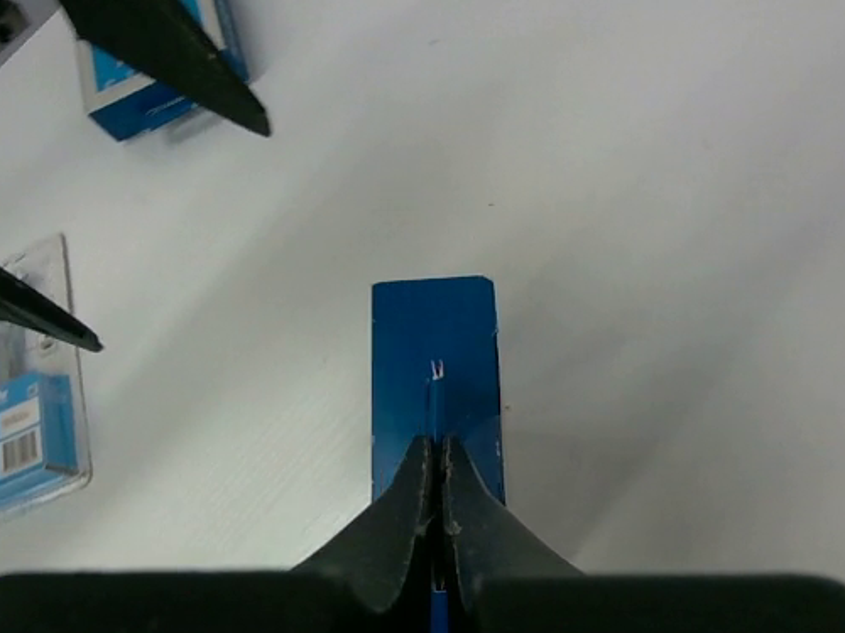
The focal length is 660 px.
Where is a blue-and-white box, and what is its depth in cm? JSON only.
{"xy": [5, 438], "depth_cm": 41.5}
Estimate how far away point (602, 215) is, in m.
0.375
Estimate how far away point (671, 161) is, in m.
0.374
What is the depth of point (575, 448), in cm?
34.2
